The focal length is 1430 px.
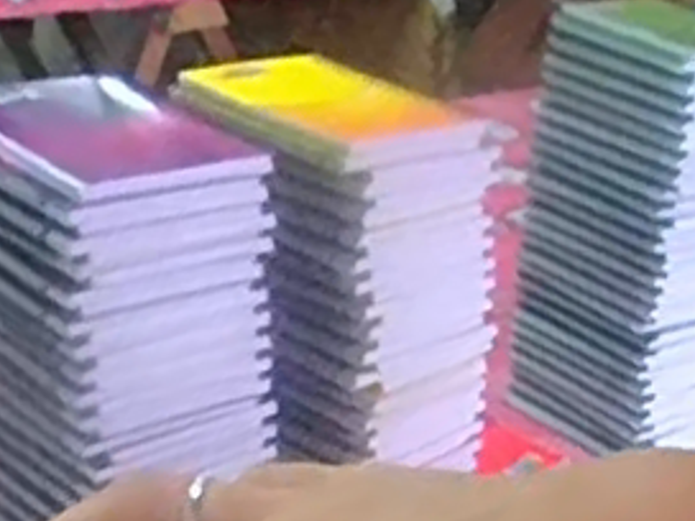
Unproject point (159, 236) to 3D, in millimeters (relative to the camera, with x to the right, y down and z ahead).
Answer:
(-72, -9, 590)

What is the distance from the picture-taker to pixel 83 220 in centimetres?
56.7

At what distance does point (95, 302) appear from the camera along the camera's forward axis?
58.3 cm

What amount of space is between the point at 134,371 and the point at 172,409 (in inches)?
1.17

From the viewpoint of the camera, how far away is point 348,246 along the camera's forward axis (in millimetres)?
654

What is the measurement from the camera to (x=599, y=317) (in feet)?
3.113

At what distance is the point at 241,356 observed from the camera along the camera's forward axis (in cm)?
64.1

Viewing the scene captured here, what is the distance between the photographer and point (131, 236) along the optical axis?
580mm

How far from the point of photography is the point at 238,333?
634 millimetres

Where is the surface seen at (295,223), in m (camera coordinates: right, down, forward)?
(-0.023, -0.016, 0.667)

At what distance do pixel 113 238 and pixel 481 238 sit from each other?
197 millimetres

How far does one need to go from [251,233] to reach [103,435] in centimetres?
10.2

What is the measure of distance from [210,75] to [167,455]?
193 mm

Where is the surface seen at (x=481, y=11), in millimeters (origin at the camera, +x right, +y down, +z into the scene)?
(260, -481, 2804)

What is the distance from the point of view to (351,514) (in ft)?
0.975

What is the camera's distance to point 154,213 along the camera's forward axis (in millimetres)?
582

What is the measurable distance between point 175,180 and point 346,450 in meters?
0.178

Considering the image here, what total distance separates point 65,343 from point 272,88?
0.190 m
